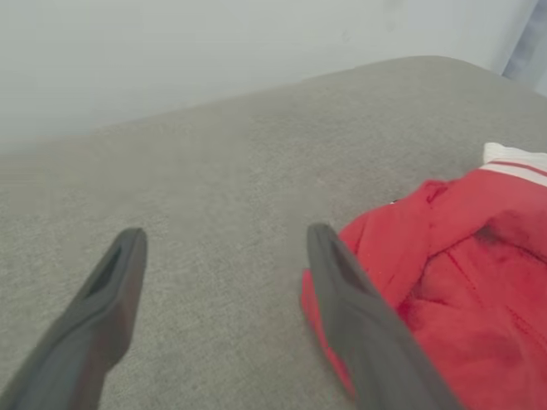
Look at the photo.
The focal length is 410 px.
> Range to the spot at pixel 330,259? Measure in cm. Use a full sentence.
The distance from the camera to the spot at pixel 330,259 comes out to 9.2 centimeters.
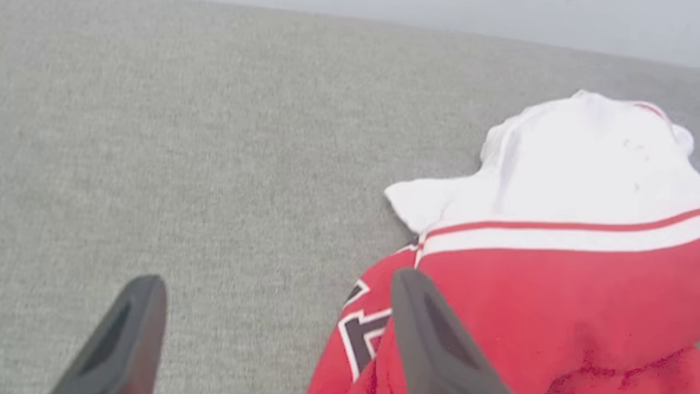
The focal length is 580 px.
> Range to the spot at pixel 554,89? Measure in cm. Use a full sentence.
The distance from the camera to the spot at pixel 554,89 comes out to 43.3 centimeters.
